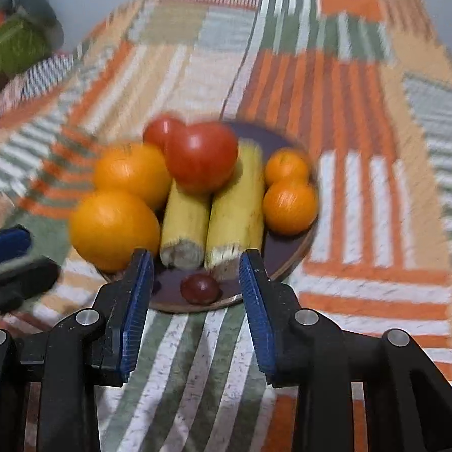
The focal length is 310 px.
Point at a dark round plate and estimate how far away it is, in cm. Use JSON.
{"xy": [296, 252], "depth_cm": 19.1}
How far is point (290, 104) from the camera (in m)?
0.319
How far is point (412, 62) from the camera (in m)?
0.340
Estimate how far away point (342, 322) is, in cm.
16.5
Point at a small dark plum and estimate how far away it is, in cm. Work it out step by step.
Position in the image: (199, 287)
Endpoints: (180, 288), (221, 288)
Size in pixels = 221 - 180 = 41 px
Physical size ≈ 2.5 cm
Distance from the camera = focal length · physical size / size in pixels = 310 · 2.5 / 41 = 18.9 cm
